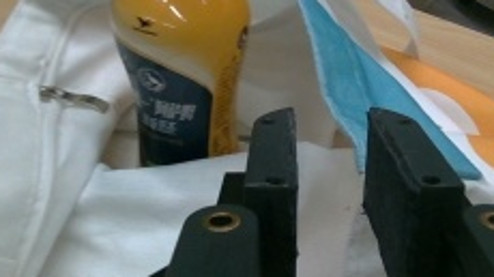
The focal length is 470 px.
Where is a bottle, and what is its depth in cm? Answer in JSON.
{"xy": [179, 3], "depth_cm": 18.7}
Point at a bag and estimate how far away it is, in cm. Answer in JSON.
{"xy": [71, 217], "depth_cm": 21.4}
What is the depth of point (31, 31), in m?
0.263
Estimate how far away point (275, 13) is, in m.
0.280
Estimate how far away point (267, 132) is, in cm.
9.4
